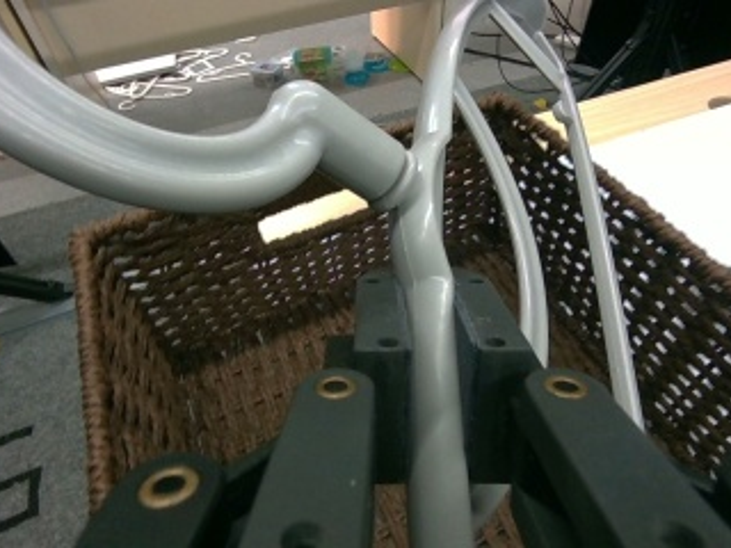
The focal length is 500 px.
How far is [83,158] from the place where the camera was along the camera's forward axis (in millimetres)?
65

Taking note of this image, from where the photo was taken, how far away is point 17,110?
61 mm

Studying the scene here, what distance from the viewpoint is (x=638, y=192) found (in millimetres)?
421

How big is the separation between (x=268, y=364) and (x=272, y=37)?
220.5 centimetres

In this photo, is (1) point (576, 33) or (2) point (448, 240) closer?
(2) point (448, 240)

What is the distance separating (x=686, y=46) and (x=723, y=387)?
148.9 centimetres

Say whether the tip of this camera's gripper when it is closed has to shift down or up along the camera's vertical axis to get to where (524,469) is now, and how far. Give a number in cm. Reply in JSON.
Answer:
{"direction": "down", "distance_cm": 2.2}

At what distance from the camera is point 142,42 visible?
1.378 metres

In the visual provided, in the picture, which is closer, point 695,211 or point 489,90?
point 695,211

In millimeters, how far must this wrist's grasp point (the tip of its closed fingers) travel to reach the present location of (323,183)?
188

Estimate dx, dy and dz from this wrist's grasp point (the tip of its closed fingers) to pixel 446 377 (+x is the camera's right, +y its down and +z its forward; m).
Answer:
(0.001, 0.010, -0.028)

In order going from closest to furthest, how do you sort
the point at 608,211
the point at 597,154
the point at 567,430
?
the point at 567,430
the point at 608,211
the point at 597,154

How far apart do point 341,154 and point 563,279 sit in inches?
10.39

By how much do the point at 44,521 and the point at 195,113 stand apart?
141.4 cm

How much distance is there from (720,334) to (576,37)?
72.56 inches

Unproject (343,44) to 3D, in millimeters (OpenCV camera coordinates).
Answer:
(-91, -969, 2089)

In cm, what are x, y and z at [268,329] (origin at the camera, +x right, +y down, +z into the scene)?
(-6.6, 3.8, 33.8)

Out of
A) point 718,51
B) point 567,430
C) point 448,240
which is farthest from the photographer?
point 718,51

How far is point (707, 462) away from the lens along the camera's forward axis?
0.253 meters

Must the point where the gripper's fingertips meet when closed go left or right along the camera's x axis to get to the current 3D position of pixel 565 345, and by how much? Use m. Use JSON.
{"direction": "right", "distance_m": 0.117}

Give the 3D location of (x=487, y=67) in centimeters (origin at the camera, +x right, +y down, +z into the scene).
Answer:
(47.0, -79.5, 188.6)

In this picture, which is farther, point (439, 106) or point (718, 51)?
point (718, 51)

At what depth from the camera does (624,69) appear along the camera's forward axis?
1477 millimetres

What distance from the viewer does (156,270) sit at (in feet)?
0.908

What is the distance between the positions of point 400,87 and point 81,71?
41.41 inches

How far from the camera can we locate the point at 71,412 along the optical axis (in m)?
0.957

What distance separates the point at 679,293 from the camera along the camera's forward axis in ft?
0.754
